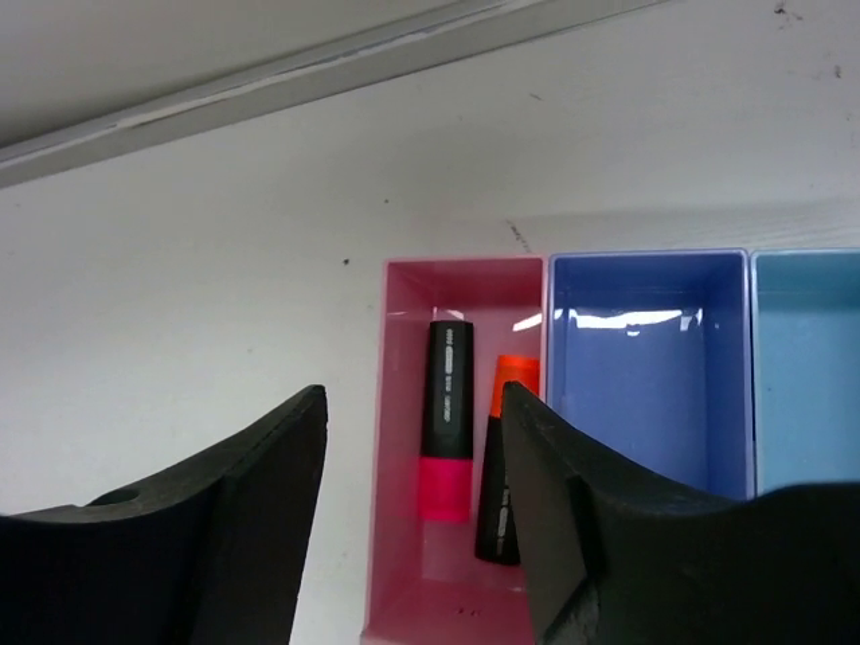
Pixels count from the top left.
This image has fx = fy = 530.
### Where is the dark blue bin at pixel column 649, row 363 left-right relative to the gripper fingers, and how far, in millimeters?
right by 115 mm

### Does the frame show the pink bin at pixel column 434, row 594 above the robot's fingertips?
no

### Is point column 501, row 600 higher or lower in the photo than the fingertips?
lower

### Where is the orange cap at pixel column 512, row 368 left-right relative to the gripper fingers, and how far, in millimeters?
right by 46 mm

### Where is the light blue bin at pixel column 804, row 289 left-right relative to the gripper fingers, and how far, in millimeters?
right by 175 mm

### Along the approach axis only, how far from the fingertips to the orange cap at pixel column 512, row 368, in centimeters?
7.5 cm

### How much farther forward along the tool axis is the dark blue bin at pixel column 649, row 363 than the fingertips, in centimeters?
7.5 cm

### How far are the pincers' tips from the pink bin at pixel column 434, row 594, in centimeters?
16.4 cm

